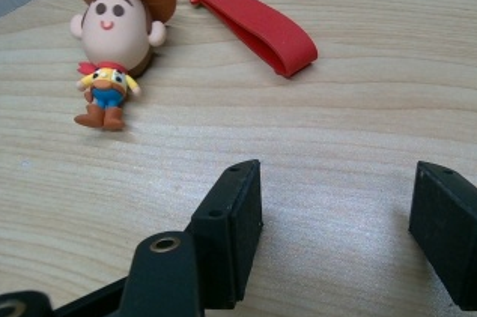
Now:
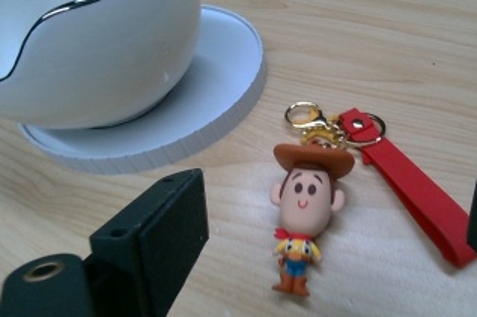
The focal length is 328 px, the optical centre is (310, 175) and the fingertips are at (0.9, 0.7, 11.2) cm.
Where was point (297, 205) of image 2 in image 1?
[100, 26]
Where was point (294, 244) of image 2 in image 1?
[101, 72]
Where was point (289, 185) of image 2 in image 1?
[90, 9]
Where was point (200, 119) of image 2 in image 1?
out of view
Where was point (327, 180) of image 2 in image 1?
[140, 6]
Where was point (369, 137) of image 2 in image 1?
out of view
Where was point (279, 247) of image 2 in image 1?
[83, 80]
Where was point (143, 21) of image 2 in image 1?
out of view
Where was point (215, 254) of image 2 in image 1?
[13, 113]
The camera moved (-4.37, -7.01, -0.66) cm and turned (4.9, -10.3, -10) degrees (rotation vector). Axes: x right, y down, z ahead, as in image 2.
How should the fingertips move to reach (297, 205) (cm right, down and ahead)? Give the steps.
Match in image 1: (100, 26)
Lens distortion: small
Corrected for the turn = (100, 26) rotated by (-4.9, 10.3, 10) degrees = (203, 44)
Disparity in y = 44 - 205 = -161 px
Pixels from centre = 44 - 175 = -131 px
Depth = (focal length * move down - pixels from centre * move ahead) / disparity = (328 * (-7.01) - (-131) * (-0.66)) / (-161) = (-2299.28 - 86.46) / (-161) = -2385.74 / (-161) = 14.8 cm
Right of the camera = (x - centre x) * depth / focal length = (297 - 310) * 14.8 / 328 = -0.6 cm
Down from the camera = (y - centre y) * depth / focal length = (205 - 175) * 14.8 / 328 = 1.4 cm
Offset = (right, down, depth) - fingertips = (-0.6, 1.4, 14.8) - (0.9, 0.7, 11.2) = (-1.5, 0.7, 3.6) cm
Between the fingers? no
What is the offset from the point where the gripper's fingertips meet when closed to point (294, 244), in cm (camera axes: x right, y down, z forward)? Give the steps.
Match in image 1: (101, 72)
Lens distortion: small
Corrected for the turn = (101, 72) rotated by (-4.9, 10.3, 10) degrees = (196, 83)
Disparity in y = 83 - 244 = -161 px
Pixels from centre = 83 - 175 = -92 px
Depth = (focal length * move down - pixels from centre * move ahead) / disparity = (328 * (-7.01) - (-92) * (-0.66)) / (-161) = (-2299.28 - 60.72) / (-161) = -2360 / (-161) = 14.7 cm
Right of the camera = (x - centre x) * depth / focal length = (294 - 310) * 14.7 / 328 = -0.7 cm
Down from the camera = (y - centre y) * depth / focal length = (244 - 175) * 14.7 / 328 = 3.1 cm
Offset = (right, down, depth) - fingertips = (-0.7, 3.1, 14.7) - (0.9, 0.7, 11.2) = (-1.6, 2.4, 3.5) cm
Between the fingers? no
